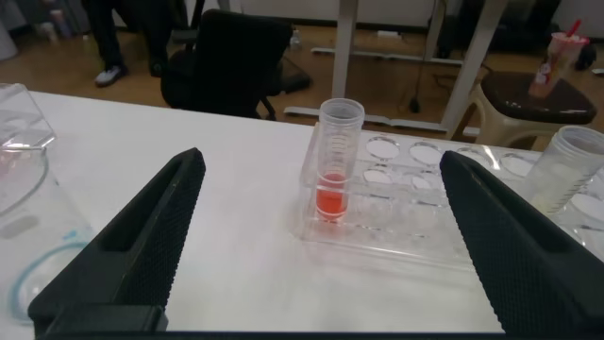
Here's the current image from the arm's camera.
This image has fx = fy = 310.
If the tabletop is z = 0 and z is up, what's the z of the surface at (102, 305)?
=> around 16.1cm
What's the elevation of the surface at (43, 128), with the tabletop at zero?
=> around 1.6cm
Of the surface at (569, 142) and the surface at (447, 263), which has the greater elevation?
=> the surface at (569, 142)
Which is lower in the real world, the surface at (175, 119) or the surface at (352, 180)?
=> the surface at (175, 119)
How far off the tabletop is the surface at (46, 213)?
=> around 8.8cm
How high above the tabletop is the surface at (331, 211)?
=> around 3.3cm
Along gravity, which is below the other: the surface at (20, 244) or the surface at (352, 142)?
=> the surface at (20, 244)
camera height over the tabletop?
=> around 23.3cm
